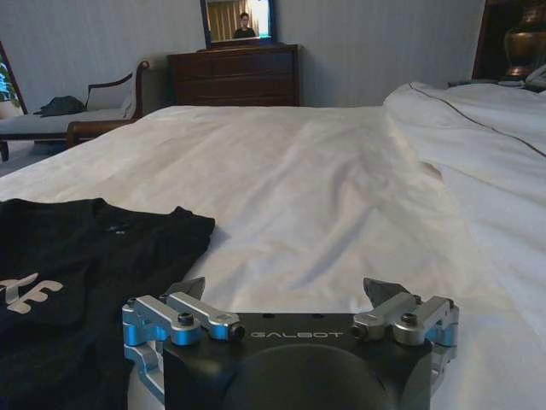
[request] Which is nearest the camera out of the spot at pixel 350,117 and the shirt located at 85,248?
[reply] The shirt located at 85,248.
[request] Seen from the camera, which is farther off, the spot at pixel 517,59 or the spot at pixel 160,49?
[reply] The spot at pixel 160,49.
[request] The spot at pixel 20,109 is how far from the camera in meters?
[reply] 4.47 m.
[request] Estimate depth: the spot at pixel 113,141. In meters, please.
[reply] 1.09 m.
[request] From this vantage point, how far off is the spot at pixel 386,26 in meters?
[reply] 3.00 m.
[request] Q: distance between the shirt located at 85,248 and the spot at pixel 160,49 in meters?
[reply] 3.47 m.
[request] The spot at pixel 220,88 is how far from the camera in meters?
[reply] 2.99 m.
